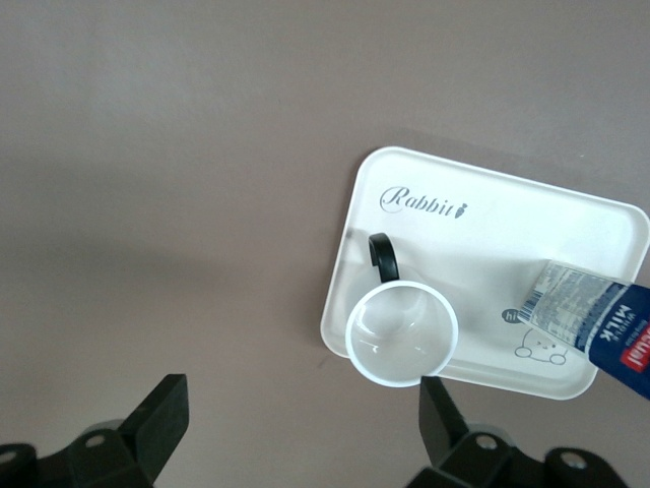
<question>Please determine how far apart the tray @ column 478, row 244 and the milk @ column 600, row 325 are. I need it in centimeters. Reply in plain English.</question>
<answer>From the tray @ column 478, row 244 to the milk @ column 600, row 325 it is 13.4 cm.</answer>
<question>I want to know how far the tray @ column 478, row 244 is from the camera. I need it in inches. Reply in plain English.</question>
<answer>In camera coordinates, the tray @ column 478, row 244 has a depth of 15.8 in.</answer>
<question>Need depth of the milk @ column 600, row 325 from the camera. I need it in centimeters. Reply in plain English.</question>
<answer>In this image, the depth of the milk @ column 600, row 325 is roughly 29.7 cm.</answer>
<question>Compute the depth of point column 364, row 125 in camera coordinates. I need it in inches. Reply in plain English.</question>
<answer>In this image, the depth of point column 364, row 125 is roughly 14.9 in.</answer>
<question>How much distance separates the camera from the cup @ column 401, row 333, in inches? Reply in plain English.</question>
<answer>Looking through the camera, the cup @ column 401, row 333 is about 16.4 in away.</answer>
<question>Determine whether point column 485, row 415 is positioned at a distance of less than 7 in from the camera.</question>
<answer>no</answer>
